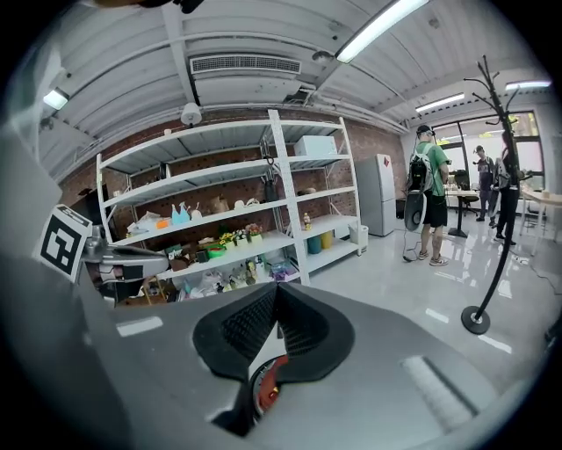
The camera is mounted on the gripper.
[request] Give the 3D distance separating point (290, 144) and point (194, 163). (in metres) A rough figure will do. Answer in JSON.
[reply] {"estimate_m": 1.4}
[request] Give the 3D distance separating point (335, 291) and point (307, 138). (in metres) A rough figure will do. Answer in JSON.
[reply] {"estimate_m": 1.7}
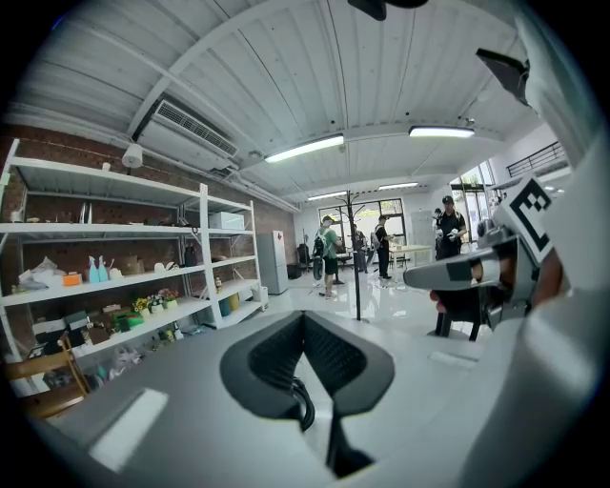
[request] Give the 3D distance separating point (233, 167) and point (412, 153). (in metres) A rough figure will do. Answer in JSON.
[reply] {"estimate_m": 3.7}
[request] Give the 3D distance separating point (402, 330) and point (265, 310). (in metres) A rough figure will do. Answer in JSON.
[reply] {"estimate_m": 2.1}
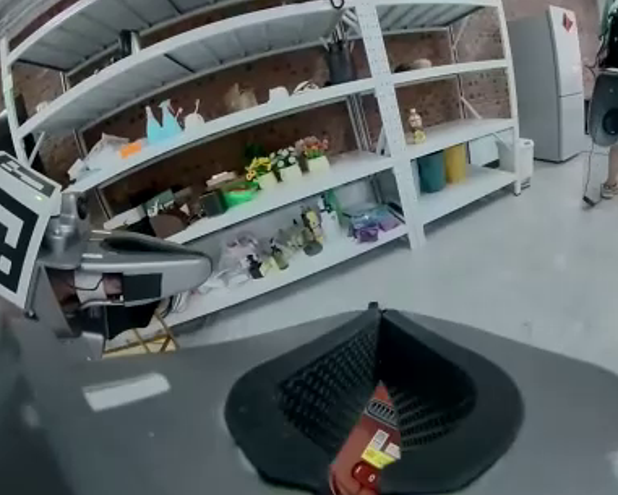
[request] Give the 3D distance separating point (529, 39) and point (524, 78). (in metres) A rough figure will do. Answer in JSON.
[reply] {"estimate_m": 0.4}
[request] Give the 3D distance separating point (505, 331) and point (244, 31). (in metres) A rough figure will do. Answer in JSON.
[reply] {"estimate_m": 1.7}
